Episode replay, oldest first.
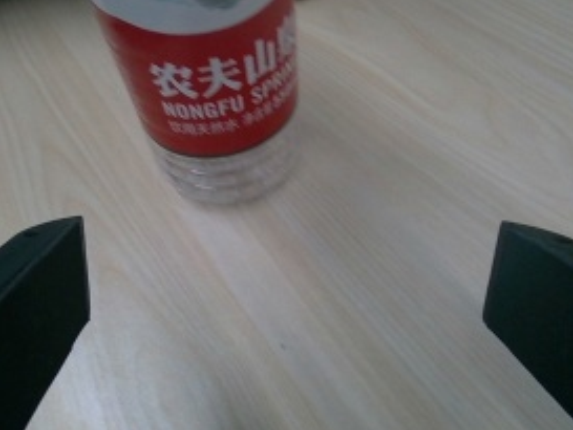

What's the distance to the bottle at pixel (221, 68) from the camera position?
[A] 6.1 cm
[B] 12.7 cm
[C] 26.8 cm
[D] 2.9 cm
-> [B] 12.7 cm
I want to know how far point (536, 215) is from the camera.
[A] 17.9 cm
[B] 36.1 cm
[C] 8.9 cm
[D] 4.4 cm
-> [A] 17.9 cm
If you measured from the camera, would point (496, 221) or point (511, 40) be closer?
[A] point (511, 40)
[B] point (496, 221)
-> [B] point (496, 221)
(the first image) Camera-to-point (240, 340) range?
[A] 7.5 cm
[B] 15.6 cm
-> [B] 15.6 cm
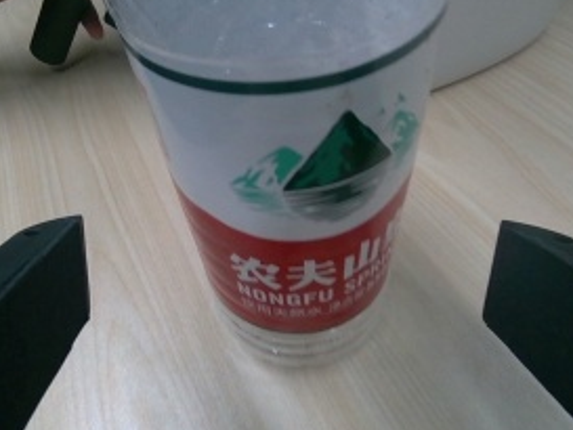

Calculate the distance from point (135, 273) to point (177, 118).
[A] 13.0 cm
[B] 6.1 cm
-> [A] 13.0 cm
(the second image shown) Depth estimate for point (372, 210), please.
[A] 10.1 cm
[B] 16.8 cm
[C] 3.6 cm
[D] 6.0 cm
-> [A] 10.1 cm
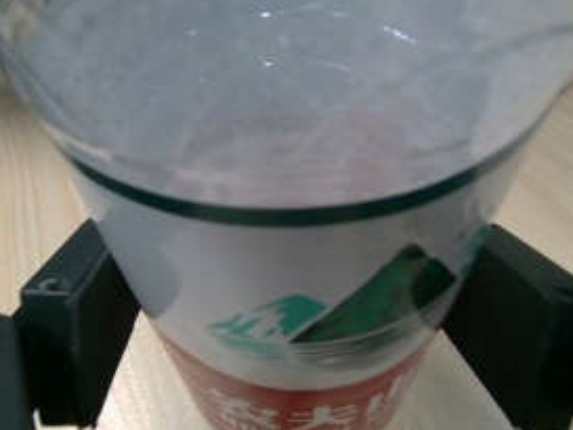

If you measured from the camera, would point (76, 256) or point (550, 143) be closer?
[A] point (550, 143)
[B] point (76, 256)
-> [B] point (76, 256)
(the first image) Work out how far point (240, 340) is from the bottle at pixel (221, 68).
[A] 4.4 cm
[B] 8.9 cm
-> [B] 8.9 cm
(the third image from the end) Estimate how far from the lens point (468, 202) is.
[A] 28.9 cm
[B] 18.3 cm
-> [B] 18.3 cm
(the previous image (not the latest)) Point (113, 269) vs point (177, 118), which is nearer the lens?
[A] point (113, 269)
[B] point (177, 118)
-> [B] point (177, 118)
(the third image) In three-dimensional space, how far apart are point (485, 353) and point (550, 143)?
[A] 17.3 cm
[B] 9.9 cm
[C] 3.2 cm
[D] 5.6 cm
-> [A] 17.3 cm
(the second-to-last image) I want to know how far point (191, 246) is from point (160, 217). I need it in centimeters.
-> 2.5 cm.
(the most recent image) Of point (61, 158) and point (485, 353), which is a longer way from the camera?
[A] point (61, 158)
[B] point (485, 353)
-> [A] point (61, 158)
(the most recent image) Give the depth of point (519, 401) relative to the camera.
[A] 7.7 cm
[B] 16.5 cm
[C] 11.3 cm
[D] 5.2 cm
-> [A] 7.7 cm
